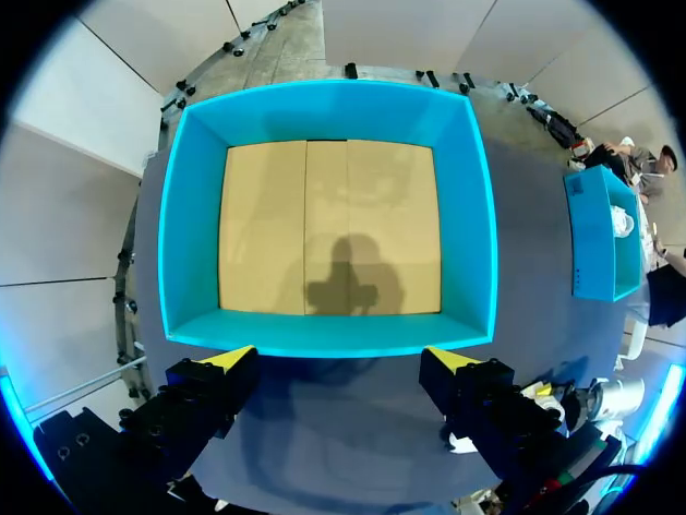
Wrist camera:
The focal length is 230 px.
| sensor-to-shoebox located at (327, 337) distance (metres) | 0.239 |
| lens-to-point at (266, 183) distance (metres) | 0.338 |
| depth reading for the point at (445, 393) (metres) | 0.076 |
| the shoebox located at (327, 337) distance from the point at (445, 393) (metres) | 0.176 |
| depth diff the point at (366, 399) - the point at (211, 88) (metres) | -0.766 |
